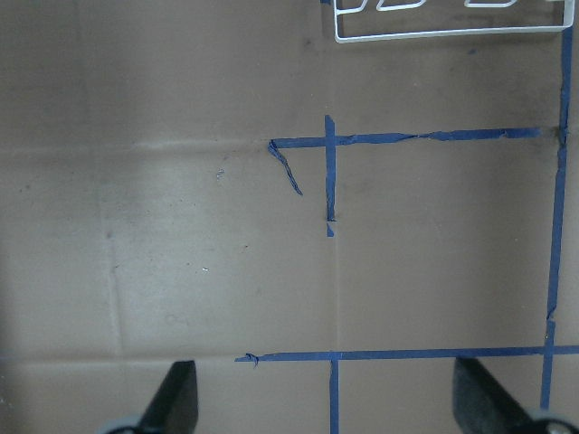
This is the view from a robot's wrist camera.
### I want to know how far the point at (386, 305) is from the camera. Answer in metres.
I'd say 0.467 meters.

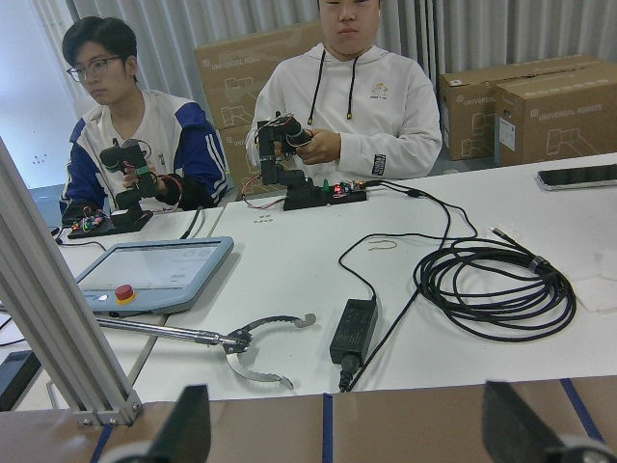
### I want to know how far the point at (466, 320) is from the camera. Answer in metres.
I'd say 0.641 meters.

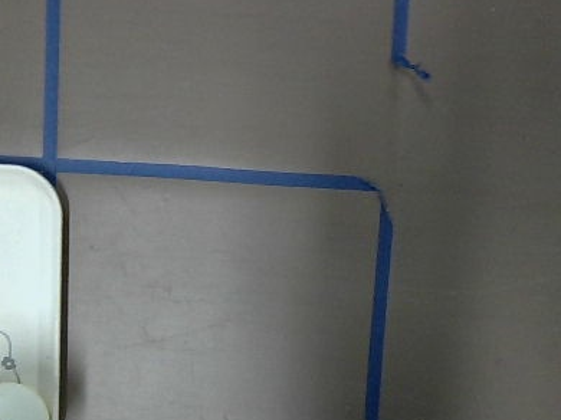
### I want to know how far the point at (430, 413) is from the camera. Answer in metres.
I'd say 0.484 meters.

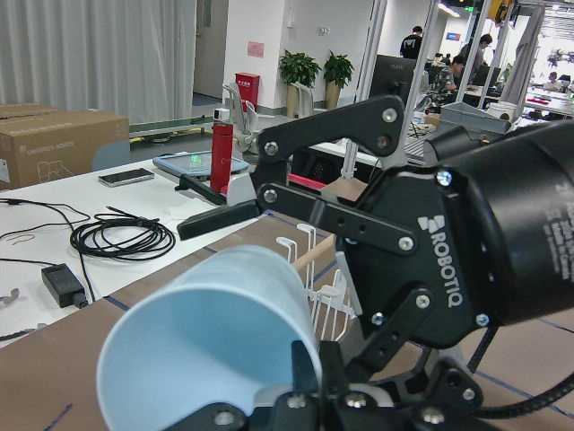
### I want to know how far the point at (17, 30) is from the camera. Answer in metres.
I'd say 3.091 meters.

